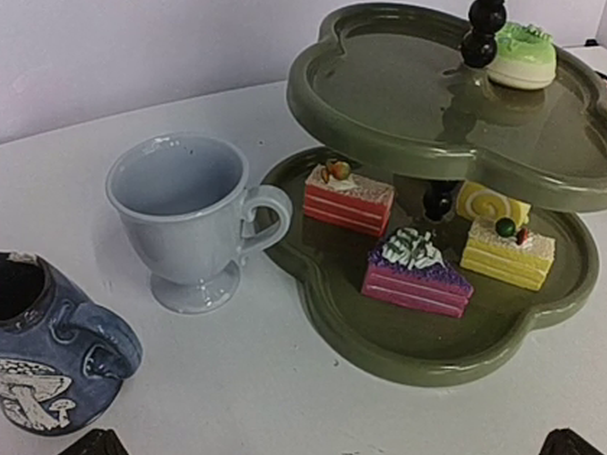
The red cake at [349, 198] stays put while the small blue cup at [32, 335] is moved to it. Is that move closer to the camera or farther from the camera?

Farther

Is the white cup at [187, 218] farther from the camera or closer to it than the red cake at [349, 198]?

Closer

For the green doughnut, the stationary target, which direction must the small blue cup at [32, 335] be moved horizontally in the image?

Right

When the red cake at [349, 198] is moved to the yellow cake at [508, 252], does it go right or left in the photo?

Right

Is the white cup at [187, 218] too wide to be grasped by fingers that can open only to 300 mm? Yes or no?

No

